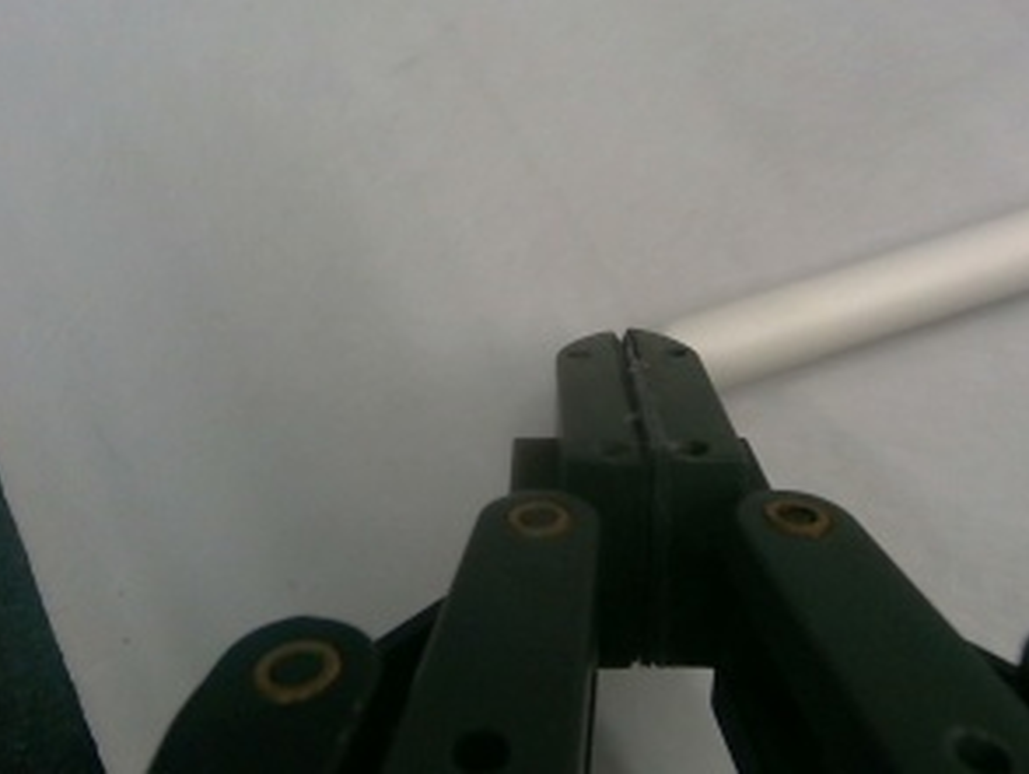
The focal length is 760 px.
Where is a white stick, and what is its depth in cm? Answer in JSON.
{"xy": [785, 327], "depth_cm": 12.8}
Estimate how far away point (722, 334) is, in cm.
12.8
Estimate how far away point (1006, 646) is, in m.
0.11
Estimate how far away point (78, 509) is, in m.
0.13
